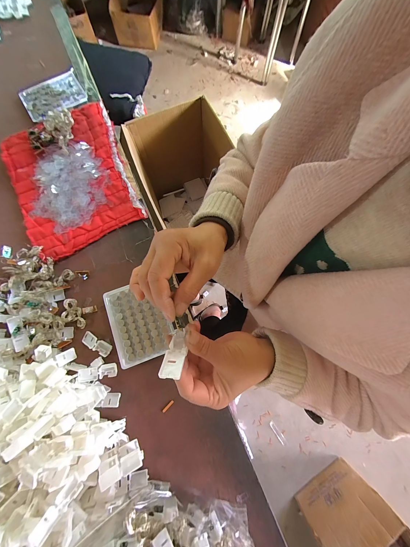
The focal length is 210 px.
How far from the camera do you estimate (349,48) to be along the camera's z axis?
152 millimetres

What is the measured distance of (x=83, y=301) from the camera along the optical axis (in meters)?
0.37

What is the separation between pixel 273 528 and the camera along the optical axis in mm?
295

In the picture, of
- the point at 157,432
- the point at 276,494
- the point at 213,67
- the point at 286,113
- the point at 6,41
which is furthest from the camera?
the point at 213,67

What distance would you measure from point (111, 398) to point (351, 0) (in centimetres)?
50.5

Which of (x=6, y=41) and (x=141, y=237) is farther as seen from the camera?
(x=6, y=41)

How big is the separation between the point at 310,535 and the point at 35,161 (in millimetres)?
1653

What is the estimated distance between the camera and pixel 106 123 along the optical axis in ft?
1.49

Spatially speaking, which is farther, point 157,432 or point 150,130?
point 150,130

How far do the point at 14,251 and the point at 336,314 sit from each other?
1.741ft

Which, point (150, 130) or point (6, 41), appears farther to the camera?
point (150, 130)

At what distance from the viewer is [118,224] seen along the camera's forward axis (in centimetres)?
40.0

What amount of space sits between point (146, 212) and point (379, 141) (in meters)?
0.36

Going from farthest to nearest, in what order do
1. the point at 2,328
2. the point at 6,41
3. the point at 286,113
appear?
the point at 6,41 > the point at 2,328 > the point at 286,113

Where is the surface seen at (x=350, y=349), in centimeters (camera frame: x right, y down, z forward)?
(14.3, 7.4, 20.0)

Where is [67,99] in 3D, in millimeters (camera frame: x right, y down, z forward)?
(-311, -393, 471)

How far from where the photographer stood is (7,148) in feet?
1.43

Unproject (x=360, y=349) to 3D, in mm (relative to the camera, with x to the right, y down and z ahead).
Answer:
(147, 72, 193)

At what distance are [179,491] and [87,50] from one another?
1.22 m

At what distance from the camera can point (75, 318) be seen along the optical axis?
0.35 meters

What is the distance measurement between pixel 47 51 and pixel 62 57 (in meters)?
0.06

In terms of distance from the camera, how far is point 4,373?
12.27 inches

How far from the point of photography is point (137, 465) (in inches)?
11.26
